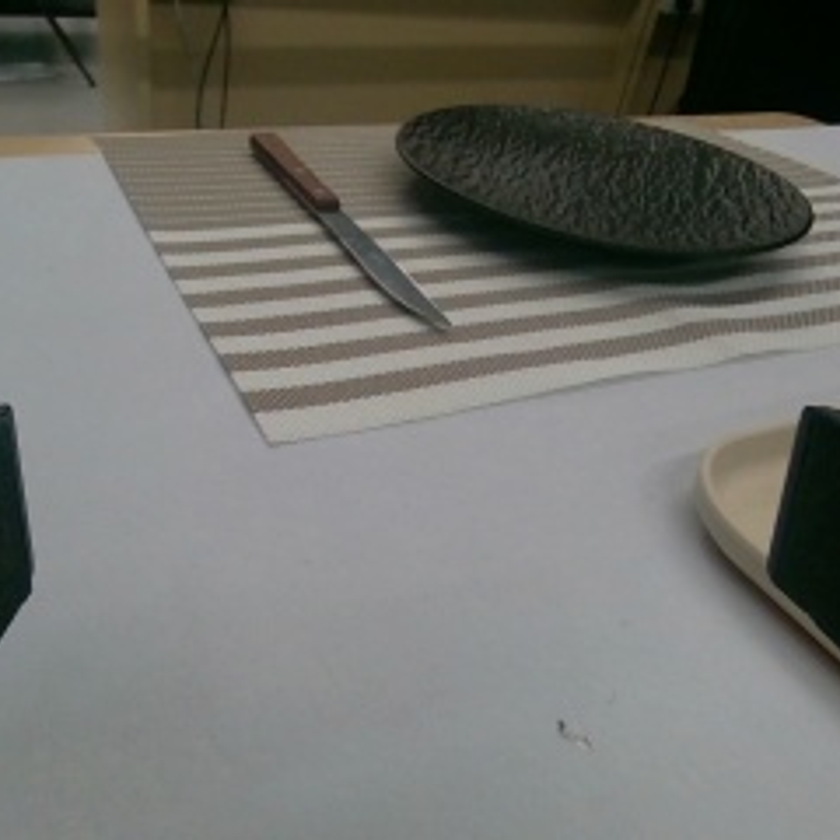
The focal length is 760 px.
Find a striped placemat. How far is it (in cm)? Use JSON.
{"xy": [554, 323], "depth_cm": 29.9}
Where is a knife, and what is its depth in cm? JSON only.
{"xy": [348, 225], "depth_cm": 34.5}
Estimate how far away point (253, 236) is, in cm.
33.7
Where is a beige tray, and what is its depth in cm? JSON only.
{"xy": [754, 484], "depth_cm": 22.3}
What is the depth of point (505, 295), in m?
0.313
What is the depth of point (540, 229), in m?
0.322
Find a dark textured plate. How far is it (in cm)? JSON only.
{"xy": [600, 173], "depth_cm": 42.7}
